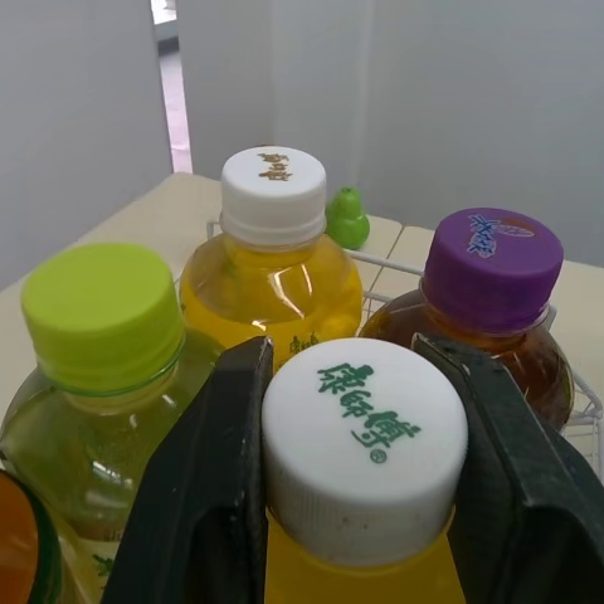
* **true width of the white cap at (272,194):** 3.0 centimeters
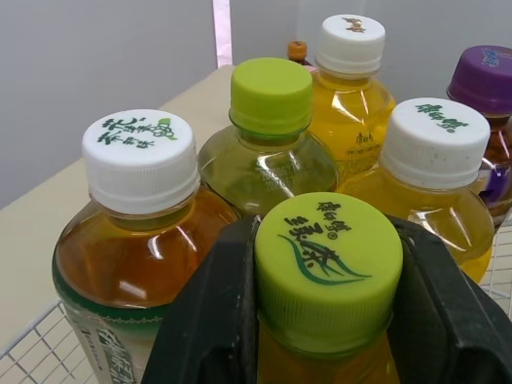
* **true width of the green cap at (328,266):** 2.7 centimeters
